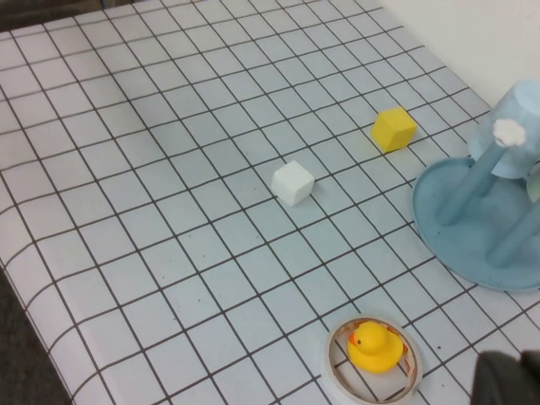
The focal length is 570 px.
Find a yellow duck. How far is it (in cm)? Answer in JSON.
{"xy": [376, 348], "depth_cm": 49.6}
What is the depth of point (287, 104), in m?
0.693
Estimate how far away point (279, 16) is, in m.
0.785
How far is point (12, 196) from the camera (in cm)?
55.3
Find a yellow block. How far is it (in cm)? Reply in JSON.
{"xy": [395, 127], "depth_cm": 66.3}
